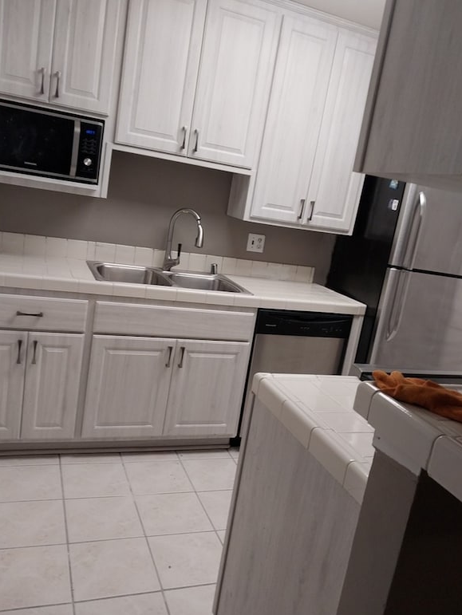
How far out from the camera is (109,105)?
255 centimetres

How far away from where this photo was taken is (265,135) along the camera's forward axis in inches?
112

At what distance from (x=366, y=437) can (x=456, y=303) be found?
206 centimetres

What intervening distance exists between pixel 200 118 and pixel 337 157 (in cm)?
87

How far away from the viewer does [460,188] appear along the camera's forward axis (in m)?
0.92

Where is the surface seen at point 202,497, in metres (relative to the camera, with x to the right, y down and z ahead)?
(-0.14, 0.91, 2.46)

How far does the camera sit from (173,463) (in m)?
2.74

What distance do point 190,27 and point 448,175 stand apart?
232cm

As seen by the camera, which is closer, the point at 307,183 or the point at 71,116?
the point at 71,116

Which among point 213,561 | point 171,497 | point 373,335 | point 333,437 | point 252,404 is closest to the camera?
point 333,437

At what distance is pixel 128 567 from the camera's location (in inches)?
76.8

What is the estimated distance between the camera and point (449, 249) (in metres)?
2.82

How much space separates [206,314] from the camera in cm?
265

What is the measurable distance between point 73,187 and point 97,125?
1.09 feet

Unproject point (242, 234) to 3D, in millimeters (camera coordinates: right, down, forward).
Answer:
(73, -477, 3296)

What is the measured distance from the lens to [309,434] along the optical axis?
1181 mm

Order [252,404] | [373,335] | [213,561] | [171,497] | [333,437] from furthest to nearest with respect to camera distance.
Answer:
1. [373,335]
2. [171,497]
3. [213,561]
4. [252,404]
5. [333,437]

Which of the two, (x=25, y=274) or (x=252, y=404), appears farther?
(x=25, y=274)

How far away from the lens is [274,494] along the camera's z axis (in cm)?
133

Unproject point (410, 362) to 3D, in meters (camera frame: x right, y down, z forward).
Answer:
(1.05, 0.32, 2.96)

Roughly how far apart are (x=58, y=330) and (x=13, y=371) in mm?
277

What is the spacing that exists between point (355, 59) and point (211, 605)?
282cm

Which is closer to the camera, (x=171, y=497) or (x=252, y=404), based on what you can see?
(x=252, y=404)
